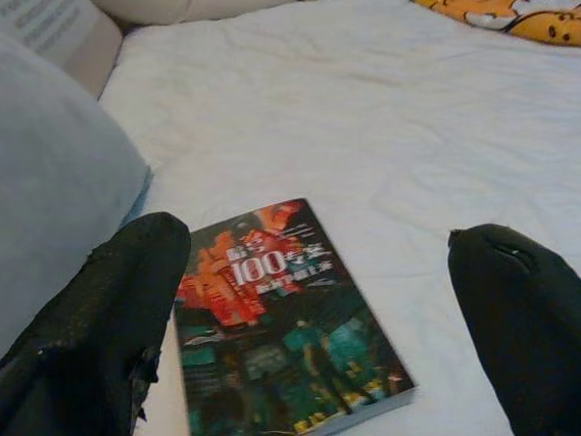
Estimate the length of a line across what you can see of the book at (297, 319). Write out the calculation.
True size: about 14.3 cm
Edge pixels: (181, 362), (361, 296)
Size in pixels = sqrt((361 - 181)^2 + (362 - 296)^2) = 192 px
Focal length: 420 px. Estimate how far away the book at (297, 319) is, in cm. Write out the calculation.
Distance from the camera = focal length * true size / size in pixels = 420 * 14.3 / 192 = 31.3 cm
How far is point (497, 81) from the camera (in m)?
0.621
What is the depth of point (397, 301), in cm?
33.5
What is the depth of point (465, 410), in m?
0.270
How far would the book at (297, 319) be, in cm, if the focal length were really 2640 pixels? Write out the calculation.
Distance from the camera = focal length * true size / size in pixels = 2640 * 14.3 / 192 = 196.6 cm
